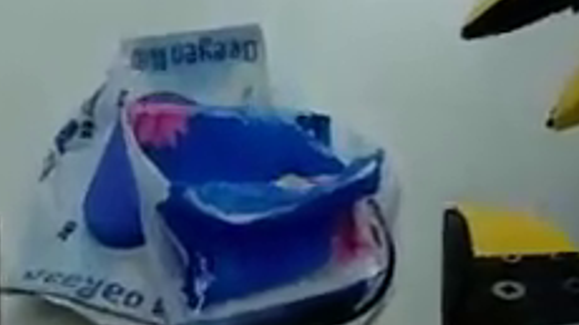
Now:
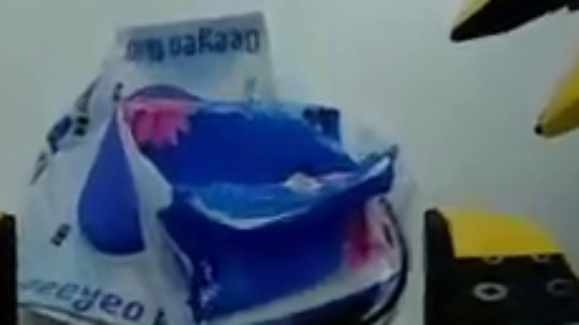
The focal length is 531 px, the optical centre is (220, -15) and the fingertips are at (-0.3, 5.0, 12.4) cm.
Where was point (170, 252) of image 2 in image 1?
[168, 244]
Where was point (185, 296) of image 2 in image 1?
[180, 283]
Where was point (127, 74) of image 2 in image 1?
[131, 81]
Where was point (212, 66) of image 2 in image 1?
[211, 74]
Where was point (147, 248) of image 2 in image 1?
[147, 242]
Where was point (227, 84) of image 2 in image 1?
[225, 91]
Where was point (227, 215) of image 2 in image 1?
[222, 210]
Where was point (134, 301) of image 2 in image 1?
[134, 290]
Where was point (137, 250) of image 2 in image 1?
[138, 244]
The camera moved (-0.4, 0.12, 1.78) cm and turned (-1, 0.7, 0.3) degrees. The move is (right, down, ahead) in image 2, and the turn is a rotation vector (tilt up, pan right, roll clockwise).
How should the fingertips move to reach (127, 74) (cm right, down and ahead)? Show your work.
Match in image 1: (131, 81)
Lens distortion: small
Without the rotation = (131, 81) rotated by (1, -0.7, -0.3) degrees = (125, 72)
Parallax in x = 125 − 127 = -2 px, too small to triangulate
Depth by eye ≈ 32.7 cm
Right of the camera ≈ -5.9 cm
Down from the camera ≈ 5.6 cm
Offset = (right, down, depth) − fingertips = (-5.9, 5.6, 32.7) − (-0.3, 5.0, 12.4) = (-5.6, 0.6, 20.3) cm
Is that point where the fingertips would close? no
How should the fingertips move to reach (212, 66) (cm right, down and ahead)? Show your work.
Match in image 1: (211, 74)
Lens distortion: small
Without the rotation = (211, 74) rotated by (1, -0.7, -0.3) degrees = (205, 65)
Parallax in x = 205 − 212 = -7 px, too small to triangulate
Depth by eye ≈ 32.1 cm
Right of the camera = (x − centre x) × depth / focal length = (212 − 220) × 32.1 / 531 = -0.5 cm
Down from the camera = (y − centre y) × depth / focal length = (66 − (-15)) × 32.1 / 531 = 4.9 cm
Offset = (right, down, depth) − fingertips = (-0.5, 4.9, 32.1) − (-0.3, 5.0, 12.4) = (-0.2, -0.1, 19.7) cm
Is that point where the fingertips would close? no
